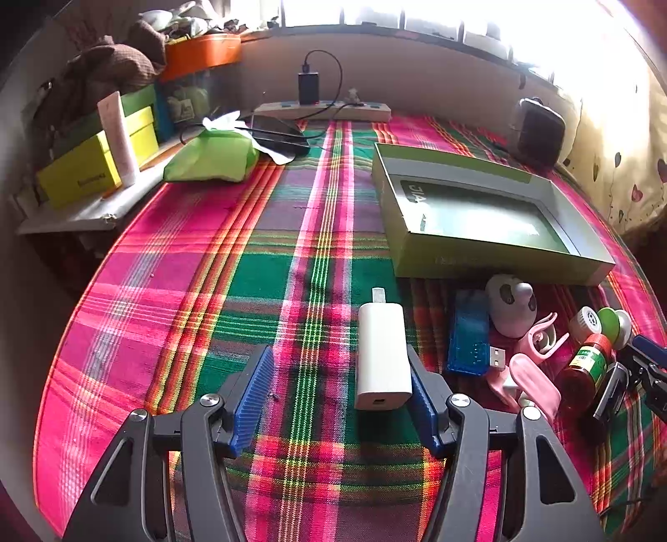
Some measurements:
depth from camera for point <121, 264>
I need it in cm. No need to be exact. 16 centimetres.
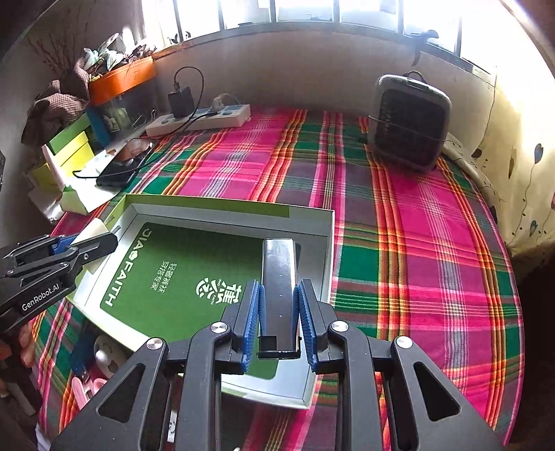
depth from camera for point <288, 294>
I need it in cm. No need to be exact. 12 centimetres.
